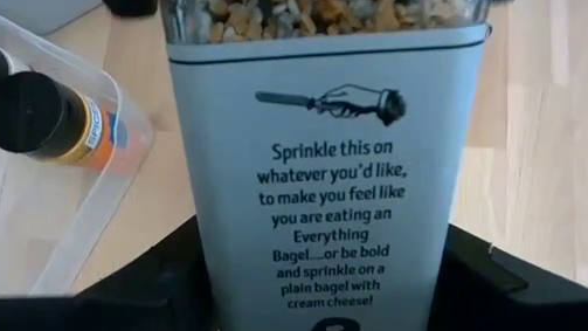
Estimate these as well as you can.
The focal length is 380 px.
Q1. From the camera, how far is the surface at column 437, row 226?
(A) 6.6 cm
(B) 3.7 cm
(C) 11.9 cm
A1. (A) 6.6 cm

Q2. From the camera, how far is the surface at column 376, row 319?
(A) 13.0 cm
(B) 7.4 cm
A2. (B) 7.4 cm

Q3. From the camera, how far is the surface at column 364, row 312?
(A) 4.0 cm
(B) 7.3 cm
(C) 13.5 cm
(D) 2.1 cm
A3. (B) 7.3 cm

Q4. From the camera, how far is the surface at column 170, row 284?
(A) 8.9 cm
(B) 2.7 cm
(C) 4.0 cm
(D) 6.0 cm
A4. (D) 6.0 cm

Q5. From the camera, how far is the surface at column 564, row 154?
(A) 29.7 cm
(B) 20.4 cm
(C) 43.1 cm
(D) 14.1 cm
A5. (A) 29.7 cm

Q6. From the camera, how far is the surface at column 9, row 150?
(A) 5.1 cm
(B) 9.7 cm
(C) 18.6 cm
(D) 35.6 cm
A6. (C) 18.6 cm

